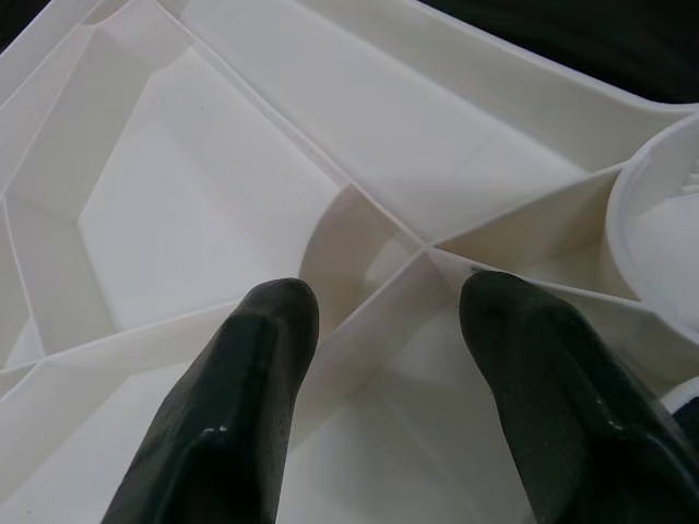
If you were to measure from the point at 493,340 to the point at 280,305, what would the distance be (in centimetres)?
4.1

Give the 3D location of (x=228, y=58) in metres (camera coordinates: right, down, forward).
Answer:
(-0.057, -0.092, 0.201)

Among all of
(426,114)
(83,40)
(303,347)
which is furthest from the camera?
(83,40)

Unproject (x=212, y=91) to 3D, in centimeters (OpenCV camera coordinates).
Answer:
(-6.4, -7.7, 20.0)

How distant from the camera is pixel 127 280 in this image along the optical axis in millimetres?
167

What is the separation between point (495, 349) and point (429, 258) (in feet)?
0.107

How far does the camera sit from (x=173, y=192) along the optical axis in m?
0.183

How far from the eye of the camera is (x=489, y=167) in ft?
0.432

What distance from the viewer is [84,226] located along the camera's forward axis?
7.74 inches

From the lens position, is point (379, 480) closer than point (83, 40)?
Yes

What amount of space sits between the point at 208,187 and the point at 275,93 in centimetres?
4.7

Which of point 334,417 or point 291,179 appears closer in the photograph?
point 334,417

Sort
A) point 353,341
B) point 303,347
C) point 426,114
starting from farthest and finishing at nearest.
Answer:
point 426,114, point 353,341, point 303,347

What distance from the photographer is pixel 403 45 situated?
15.8 centimetres

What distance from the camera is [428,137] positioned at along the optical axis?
0.145m

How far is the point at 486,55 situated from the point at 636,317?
3.54 inches

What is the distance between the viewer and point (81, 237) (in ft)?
0.634

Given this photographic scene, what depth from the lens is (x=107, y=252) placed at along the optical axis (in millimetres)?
182

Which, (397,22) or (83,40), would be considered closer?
(397,22)

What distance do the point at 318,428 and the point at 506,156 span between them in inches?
3.75

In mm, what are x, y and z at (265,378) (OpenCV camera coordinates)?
(-13, 17, 64)

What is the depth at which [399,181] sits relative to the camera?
0.140m
